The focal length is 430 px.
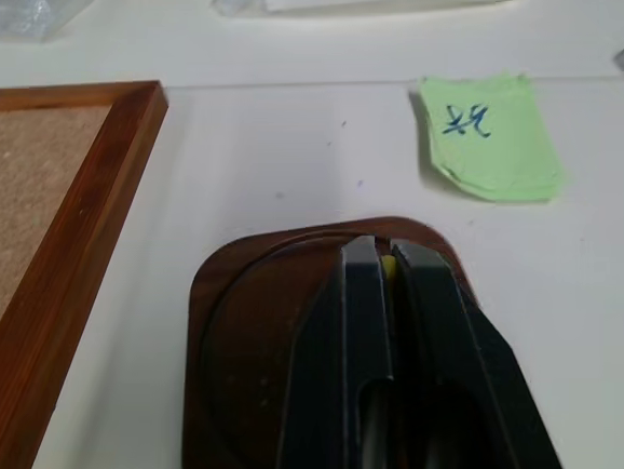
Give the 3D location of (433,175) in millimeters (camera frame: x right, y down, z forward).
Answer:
(53, -26, 186)

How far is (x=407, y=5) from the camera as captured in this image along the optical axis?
0.291 m

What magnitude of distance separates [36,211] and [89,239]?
0.036 m

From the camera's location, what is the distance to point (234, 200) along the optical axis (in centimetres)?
18.3

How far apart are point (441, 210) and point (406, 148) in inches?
1.66

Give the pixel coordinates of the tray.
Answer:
(247, 345)

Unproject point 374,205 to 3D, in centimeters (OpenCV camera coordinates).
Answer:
(2.6, -1.2, 17.6)

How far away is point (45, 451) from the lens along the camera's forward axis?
122mm

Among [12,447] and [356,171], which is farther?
[356,171]

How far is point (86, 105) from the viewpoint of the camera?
0.738 feet

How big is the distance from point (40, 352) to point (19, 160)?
111 millimetres

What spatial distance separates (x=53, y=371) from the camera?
0.135 m

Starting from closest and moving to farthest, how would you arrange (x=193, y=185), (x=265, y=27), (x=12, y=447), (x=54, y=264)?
(x=12, y=447)
(x=54, y=264)
(x=193, y=185)
(x=265, y=27)

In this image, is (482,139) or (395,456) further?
(482,139)

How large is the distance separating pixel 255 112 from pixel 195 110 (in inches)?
1.26

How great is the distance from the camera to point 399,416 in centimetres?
6.4

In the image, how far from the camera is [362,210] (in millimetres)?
175

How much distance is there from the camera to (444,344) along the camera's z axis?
62 mm
